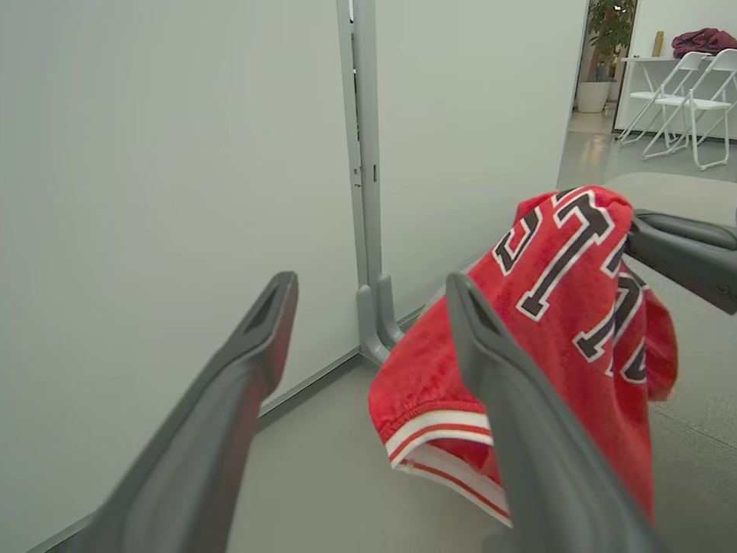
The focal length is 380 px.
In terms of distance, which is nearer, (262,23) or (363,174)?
(262,23)

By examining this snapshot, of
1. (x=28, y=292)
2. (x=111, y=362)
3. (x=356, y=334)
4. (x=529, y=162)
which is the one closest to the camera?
(x=28, y=292)

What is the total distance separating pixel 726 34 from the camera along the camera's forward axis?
105.65 inches

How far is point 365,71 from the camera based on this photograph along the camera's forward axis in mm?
695

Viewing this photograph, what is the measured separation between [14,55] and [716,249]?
24.71 inches

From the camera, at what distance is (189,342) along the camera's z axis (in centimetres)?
61.4

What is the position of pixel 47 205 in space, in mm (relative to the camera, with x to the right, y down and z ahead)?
(-395, -89, 434)

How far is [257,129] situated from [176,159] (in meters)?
0.138

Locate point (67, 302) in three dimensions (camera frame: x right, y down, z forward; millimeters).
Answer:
(-407, 34, 478)

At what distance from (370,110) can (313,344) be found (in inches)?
19.73

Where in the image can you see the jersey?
(559,307)

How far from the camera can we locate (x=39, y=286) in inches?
17.74

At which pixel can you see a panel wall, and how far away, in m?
(98, 193), 0.468 m

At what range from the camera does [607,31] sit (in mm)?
3981

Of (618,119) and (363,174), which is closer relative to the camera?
(363,174)

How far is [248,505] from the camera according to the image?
64.2 centimetres

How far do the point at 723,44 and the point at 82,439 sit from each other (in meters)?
4.366

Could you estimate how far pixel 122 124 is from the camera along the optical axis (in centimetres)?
46.4

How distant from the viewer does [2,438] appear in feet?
1.510
